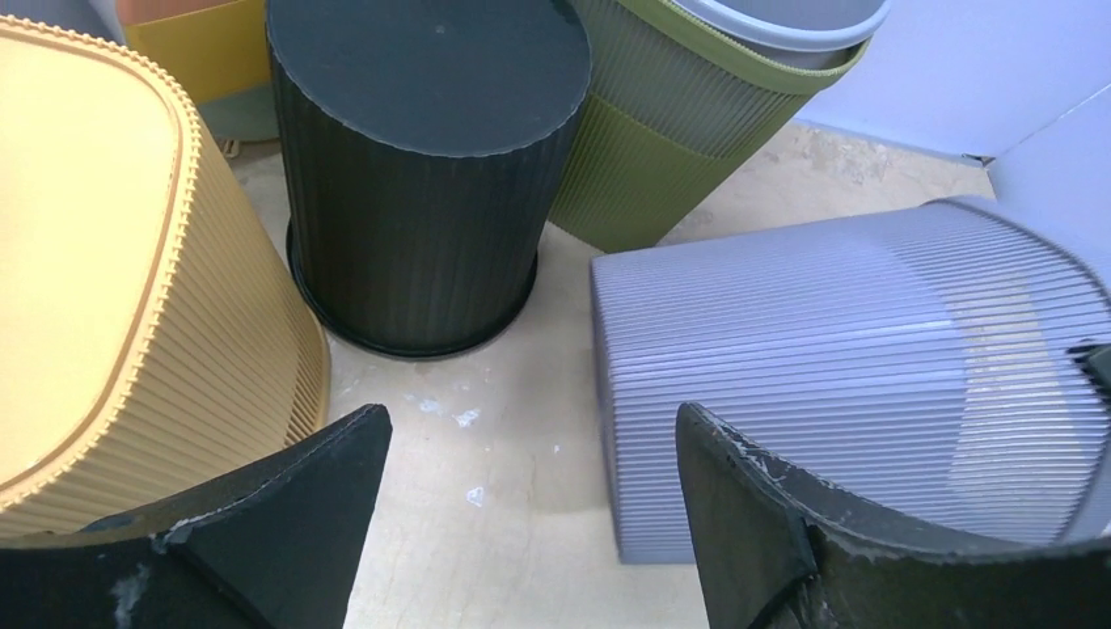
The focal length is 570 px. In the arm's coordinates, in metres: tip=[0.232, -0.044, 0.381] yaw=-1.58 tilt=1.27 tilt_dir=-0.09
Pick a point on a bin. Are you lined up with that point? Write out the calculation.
Bin: at (881, 337)
Where the gripper would land, going straight down: (437, 520)
Error right in the image ≈ 0.215 m
Error up in the image ≈ 0.080 m
Image right, in the arm's axes = (cos(yaw), sin(yaw)) = (cos(-1.58), sin(-1.58)) = (-0.009, -1.000)
Image up, in the arm's axes = (-sin(yaw), cos(yaw)) = (1.000, -0.009)
Move = error right · image right + error up · image up = 0.215 · (-0.009, -1.000) + 0.080 · (1.000, -0.009) = (0.078, -0.216) m
Goal = tip + move = (0.232, -0.044) + (0.078, -0.216) = (0.310, -0.260) m
Distance to move = √(0.078² + (-0.216)²) = 0.230 m
Lined up (within 0.02 m)? 0.230 ≥ 0.02, so no
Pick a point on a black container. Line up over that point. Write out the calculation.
Black container: at (430, 88)
Where the gripper would land, going straight down: (437, 520)
Error right in the image ≈ -0.042 m
Error up in the image ≈ 0.201 m
Image right, in the arm's axes = (cos(yaw), sin(yaw)) = (cos(-1.58), sin(-1.58)) = (-0.009, -1.000)
Image up, in the arm's axes = (-sin(yaw), cos(yaw)) = (1.000, -0.009)
Move = error right · image right + error up · image up = -0.042 · (-0.009, -1.000) + 0.201 · (1.000, -0.009) = (0.201, 0.040) m
Goal = tip + move = (0.232, -0.044) + (0.201, 0.040) = (0.433, -0.004) m
Distance to move = √(0.201² + 0.040²) = 0.205 m
Lined up to begin with (within 0.02 m)? 0.205 ≥ 0.02, so no
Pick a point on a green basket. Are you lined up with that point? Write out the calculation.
Green basket: at (692, 101)
Where the gripper would land, going straight down: (437, 520)
Error right in the image ≈ 0.133 m
Error up in the image ≈ 0.260 m
Image right, in the arm's axes = (cos(yaw), sin(yaw)) = (cos(-1.58), sin(-1.58)) = (-0.009, -1.000)
Image up, in the arm's axes = (-sin(yaw), cos(yaw)) = (1.000, -0.009)
Move = error right · image right + error up · image up = 0.133 · (-0.009, -1.000) + 0.260 · (1.000, -0.009) = (0.259, -0.135) m
Goal = tip + move = (0.232, -0.044) + (0.259, -0.135) = (0.491, -0.179) m
Distance to move = √(0.259² + (-0.135)²) = 0.292 m
Lined up (within 0.02 m)? 0.292 ≥ 0.02, so no
